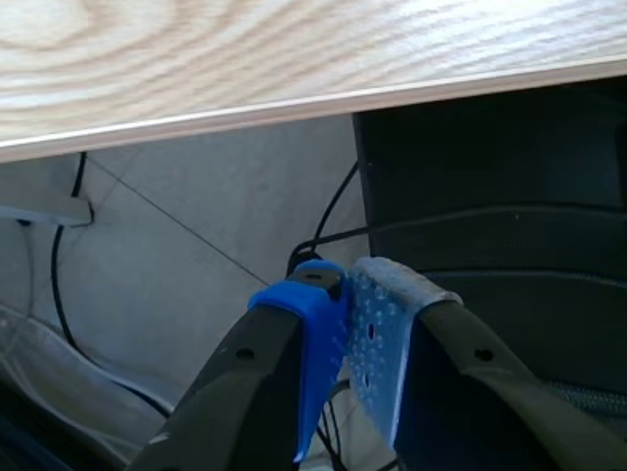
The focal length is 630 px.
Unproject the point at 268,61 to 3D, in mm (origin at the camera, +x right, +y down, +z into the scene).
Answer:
(-10, -40, 146)

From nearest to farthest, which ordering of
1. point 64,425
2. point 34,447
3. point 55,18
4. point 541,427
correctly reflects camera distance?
point 541,427
point 55,18
point 34,447
point 64,425

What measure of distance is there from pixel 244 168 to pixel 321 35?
0.753 m

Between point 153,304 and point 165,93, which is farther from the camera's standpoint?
point 153,304

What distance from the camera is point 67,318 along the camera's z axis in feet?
2.920

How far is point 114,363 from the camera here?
2.918 ft

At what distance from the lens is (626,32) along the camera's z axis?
0.483 feet

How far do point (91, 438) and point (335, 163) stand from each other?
0.526 metres

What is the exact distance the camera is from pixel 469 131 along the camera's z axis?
38.3 cm

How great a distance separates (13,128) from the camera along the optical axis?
0.145 metres

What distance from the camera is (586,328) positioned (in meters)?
0.382

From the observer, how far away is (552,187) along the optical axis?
383 mm

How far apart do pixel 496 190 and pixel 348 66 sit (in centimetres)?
25.8

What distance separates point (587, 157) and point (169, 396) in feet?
2.255

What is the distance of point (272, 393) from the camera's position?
87 millimetres

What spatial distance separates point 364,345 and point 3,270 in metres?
0.894

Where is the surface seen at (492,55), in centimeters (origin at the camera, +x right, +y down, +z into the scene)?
(4.1, -4.1, 14.7)

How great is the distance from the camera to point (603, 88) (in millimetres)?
383

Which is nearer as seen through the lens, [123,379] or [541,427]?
[541,427]

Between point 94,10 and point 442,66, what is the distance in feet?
0.267

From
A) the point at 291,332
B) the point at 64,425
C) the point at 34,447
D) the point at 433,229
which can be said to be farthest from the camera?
the point at 64,425

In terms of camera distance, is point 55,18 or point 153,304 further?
point 153,304

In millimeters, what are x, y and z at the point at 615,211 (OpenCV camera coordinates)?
(175, -14, 370)
